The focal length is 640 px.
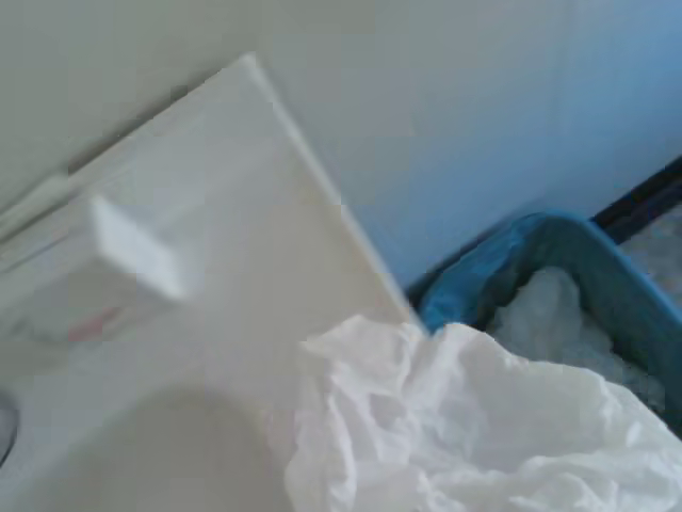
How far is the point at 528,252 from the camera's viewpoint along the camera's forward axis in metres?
1.00

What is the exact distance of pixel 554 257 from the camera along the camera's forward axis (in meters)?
1.04

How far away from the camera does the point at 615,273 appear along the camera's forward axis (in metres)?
0.96

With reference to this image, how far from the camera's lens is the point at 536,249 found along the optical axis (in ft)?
3.32

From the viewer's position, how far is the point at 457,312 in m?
0.96

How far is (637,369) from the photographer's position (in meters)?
1.02

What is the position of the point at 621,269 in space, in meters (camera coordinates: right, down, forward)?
(0.396, 0.014, 0.938)

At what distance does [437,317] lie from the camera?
91.6cm

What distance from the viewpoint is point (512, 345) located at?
1022 mm

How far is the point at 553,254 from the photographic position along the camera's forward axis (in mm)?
1032
